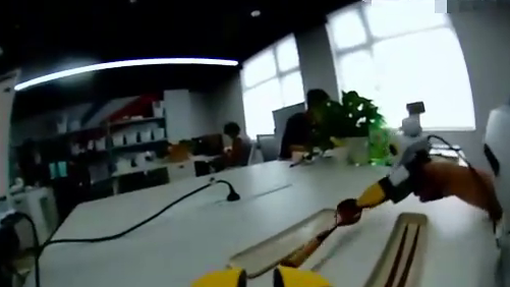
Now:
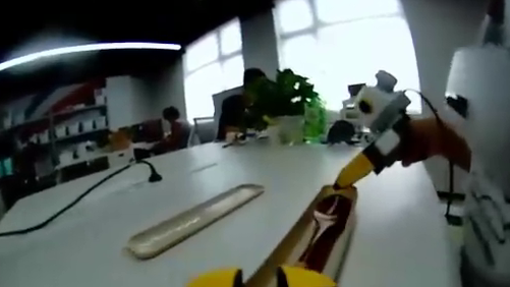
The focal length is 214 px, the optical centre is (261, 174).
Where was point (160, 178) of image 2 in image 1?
[238, 198]
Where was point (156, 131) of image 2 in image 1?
[216, 145]
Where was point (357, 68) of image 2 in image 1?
[415, 86]
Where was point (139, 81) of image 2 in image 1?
[198, 96]
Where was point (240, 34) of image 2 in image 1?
[296, 50]
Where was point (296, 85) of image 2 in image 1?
[360, 107]
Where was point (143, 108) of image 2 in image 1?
[202, 122]
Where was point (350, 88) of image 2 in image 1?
[409, 106]
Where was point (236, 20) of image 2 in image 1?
[292, 37]
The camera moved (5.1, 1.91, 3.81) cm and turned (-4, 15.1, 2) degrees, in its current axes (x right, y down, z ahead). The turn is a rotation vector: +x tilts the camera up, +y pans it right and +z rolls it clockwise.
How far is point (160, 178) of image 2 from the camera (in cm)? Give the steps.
Same point in image 1: (238, 198)
Lens distortion: too large to triangulate
Depth by eye: about 51.0 cm
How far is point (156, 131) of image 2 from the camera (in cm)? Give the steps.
Same point in image 1: (216, 145)
Lens distortion: too large to triangulate
Depth by eye: about 301.5 cm
